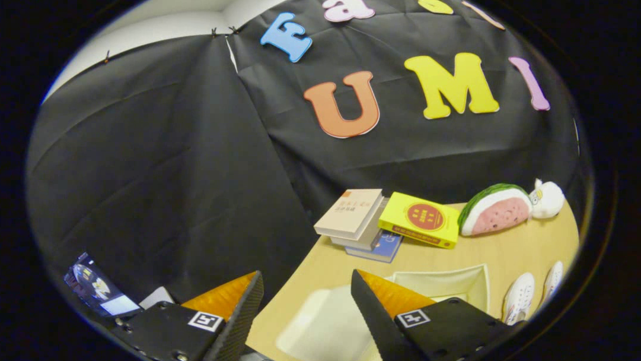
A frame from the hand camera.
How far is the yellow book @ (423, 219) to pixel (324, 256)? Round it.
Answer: 14 in
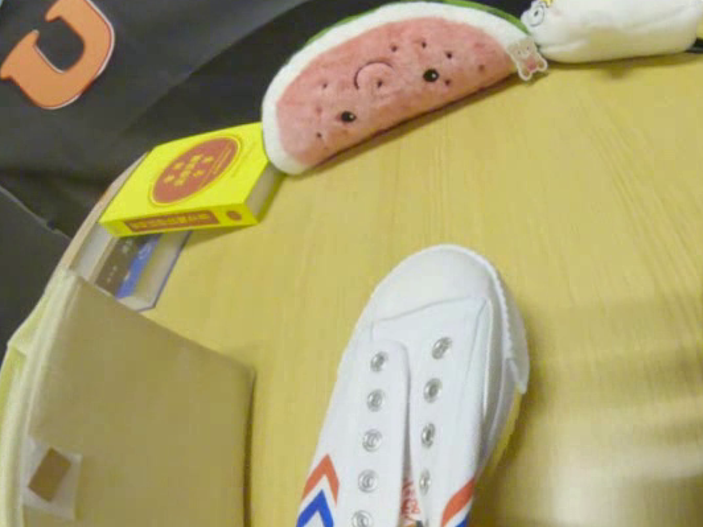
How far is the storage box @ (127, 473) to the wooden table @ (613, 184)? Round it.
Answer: 14 in
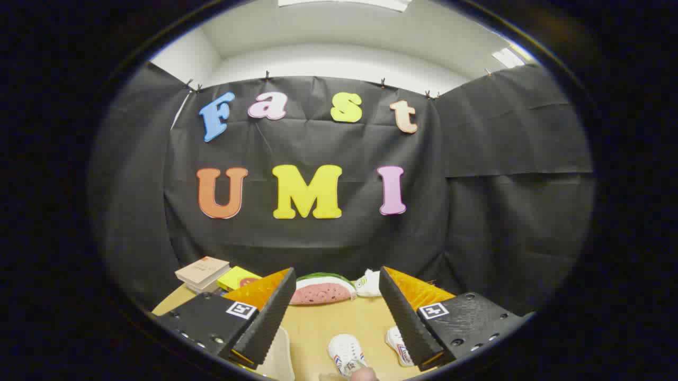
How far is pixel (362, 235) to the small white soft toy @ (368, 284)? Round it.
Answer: 13 in
